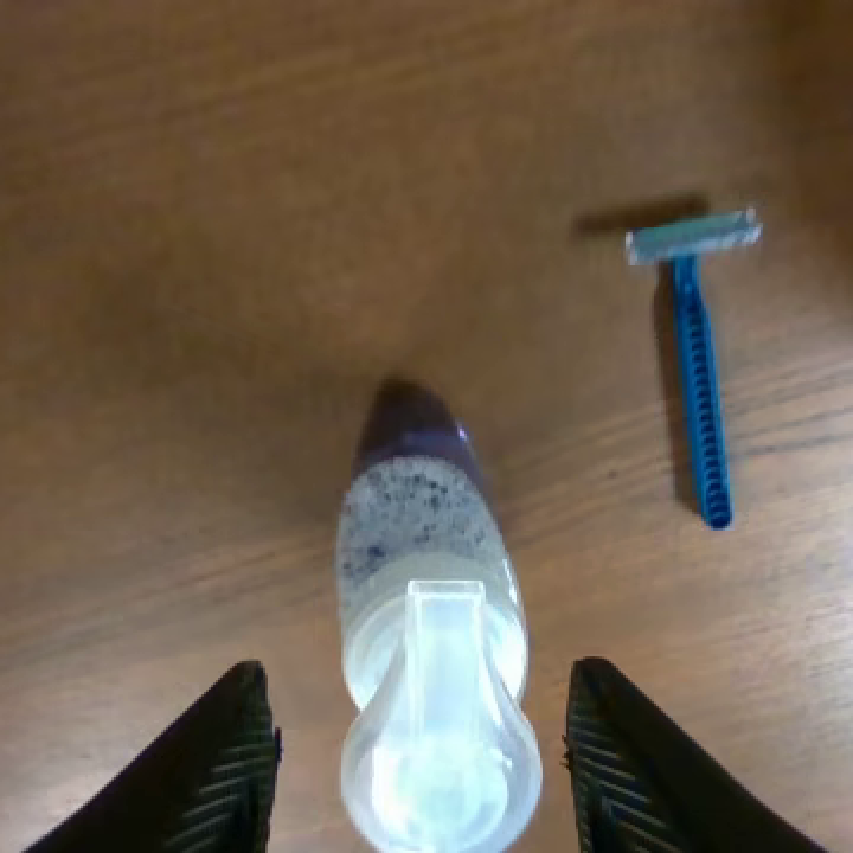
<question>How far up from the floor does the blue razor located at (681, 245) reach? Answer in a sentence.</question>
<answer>It stands 1.8 cm high.</answer>
